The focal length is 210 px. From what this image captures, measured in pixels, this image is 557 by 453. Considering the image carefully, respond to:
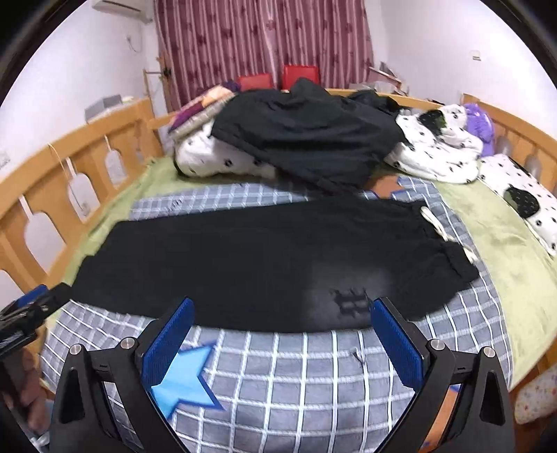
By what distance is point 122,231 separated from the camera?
541 mm

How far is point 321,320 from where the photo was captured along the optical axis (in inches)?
11.83

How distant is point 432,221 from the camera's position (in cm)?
39.7

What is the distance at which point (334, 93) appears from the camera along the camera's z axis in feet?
2.845

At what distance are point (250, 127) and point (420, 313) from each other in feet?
1.963

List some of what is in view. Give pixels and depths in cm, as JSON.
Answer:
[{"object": "dark jacket", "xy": [305, 132], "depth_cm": 52.9}, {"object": "logo", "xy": [351, 301], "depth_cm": 31.3}, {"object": "waistband", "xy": [456, 258], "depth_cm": 31.7}]

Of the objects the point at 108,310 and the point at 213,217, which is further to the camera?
the point at 213,217

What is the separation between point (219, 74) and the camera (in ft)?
5.727

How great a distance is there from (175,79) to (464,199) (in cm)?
273.1

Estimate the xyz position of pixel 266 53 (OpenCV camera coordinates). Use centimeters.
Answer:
(-17.1, -192.7, 164.2)

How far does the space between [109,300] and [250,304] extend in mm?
338

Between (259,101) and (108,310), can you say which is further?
(259,101)

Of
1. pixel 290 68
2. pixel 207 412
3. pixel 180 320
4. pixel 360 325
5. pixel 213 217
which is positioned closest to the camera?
pixel 180 320

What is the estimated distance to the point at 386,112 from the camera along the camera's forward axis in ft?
2.209

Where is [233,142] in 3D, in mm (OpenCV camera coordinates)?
(-138, -269, 559)

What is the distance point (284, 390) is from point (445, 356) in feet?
0.801

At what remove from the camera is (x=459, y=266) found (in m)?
0.302

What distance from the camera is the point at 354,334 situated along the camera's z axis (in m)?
0.287
